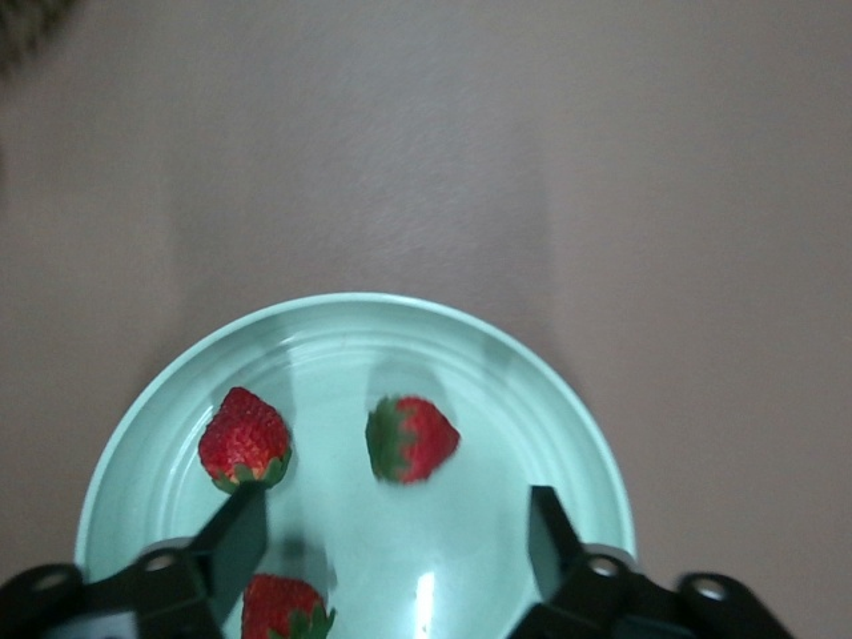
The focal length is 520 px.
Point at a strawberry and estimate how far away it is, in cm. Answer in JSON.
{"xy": [413, 438], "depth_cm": 17.7}
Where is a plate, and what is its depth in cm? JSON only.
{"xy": [424, 559], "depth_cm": 20.6}
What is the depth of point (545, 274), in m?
0.212
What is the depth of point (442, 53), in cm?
21.1
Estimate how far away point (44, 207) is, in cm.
20.5
